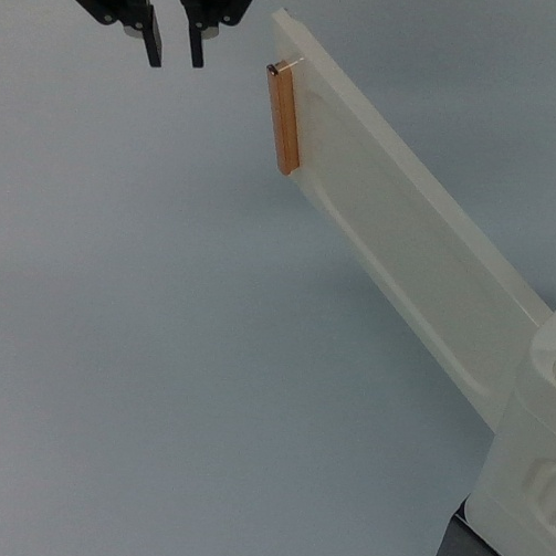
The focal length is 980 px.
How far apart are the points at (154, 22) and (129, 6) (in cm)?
4.1
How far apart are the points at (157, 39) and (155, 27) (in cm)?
0.9
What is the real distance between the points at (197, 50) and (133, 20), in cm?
4.7
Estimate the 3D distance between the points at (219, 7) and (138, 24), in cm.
5.3
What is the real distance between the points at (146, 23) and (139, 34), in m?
0.019
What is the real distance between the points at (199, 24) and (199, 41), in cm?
1.7
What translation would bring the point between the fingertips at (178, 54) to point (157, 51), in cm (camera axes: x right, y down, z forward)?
-1.2, 0.2, -1.3
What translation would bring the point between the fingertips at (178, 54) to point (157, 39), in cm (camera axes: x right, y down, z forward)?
-1.2, -0.7, -1.2
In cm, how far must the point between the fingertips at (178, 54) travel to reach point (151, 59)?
2.1
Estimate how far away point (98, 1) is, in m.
0.609
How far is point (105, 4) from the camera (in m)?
0.612
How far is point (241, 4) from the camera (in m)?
0.616
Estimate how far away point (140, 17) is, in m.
0.622
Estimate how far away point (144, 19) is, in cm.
62.4
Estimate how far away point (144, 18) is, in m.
0.624
